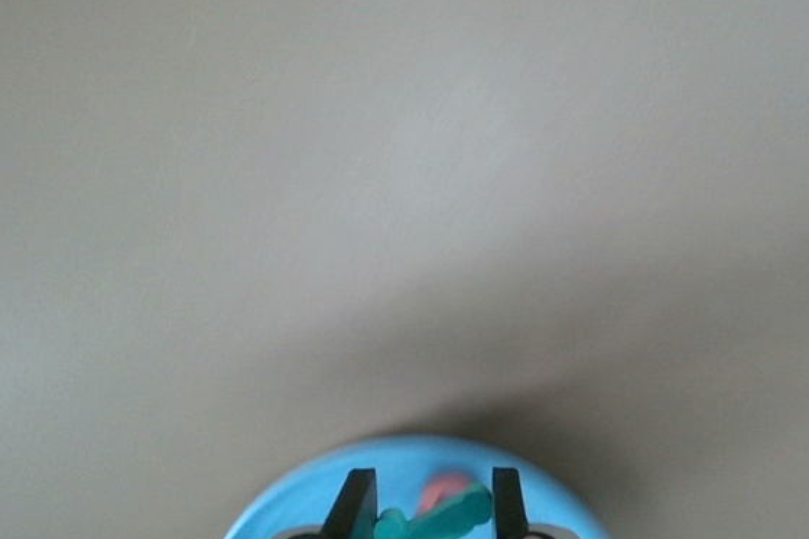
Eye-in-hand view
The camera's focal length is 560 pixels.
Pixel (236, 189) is 0 cm above the table.
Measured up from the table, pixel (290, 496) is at 2 cm.
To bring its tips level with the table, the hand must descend 9 cm.
